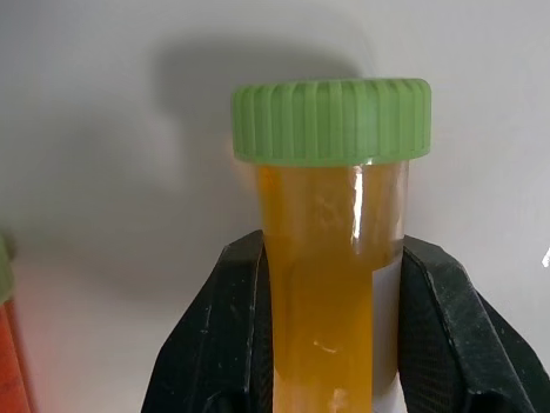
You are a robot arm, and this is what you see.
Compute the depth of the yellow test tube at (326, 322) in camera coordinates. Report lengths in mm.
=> I'd estimate 80 mm.
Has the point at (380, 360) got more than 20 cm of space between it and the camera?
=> no
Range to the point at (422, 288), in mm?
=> The depth is 74 mm.
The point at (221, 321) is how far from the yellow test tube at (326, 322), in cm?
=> My estimate is 2.1 cm.
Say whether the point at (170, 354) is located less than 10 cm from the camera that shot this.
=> yes
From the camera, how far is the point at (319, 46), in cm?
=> Somewhere near 10.1 cm.
